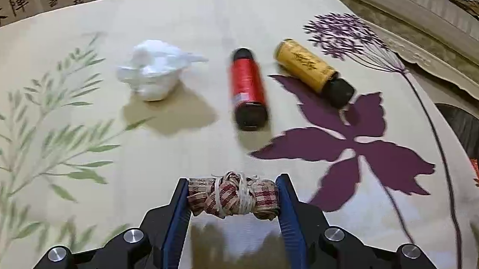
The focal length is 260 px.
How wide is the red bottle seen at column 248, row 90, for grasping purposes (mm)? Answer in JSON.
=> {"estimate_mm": 22}
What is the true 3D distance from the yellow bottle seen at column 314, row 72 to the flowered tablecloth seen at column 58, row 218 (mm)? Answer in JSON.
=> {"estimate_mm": 199}
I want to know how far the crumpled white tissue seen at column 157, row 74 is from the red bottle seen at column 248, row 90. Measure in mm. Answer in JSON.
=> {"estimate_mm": 59}
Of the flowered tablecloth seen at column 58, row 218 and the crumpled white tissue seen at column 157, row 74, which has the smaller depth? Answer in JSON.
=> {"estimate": "flowered tablecloth"}
